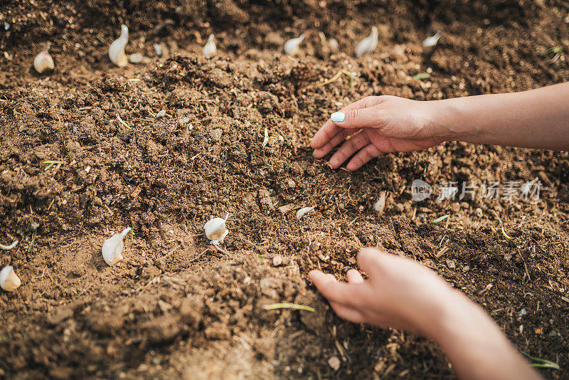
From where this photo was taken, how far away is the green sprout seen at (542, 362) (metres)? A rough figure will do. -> about 0.38m
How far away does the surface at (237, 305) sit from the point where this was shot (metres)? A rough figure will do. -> about 0.38m
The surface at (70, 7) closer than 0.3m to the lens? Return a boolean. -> false
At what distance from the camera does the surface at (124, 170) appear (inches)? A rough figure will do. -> about 17in
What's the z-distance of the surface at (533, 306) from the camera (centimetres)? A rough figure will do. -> about 42cm
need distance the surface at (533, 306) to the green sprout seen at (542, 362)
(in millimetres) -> about 56mm
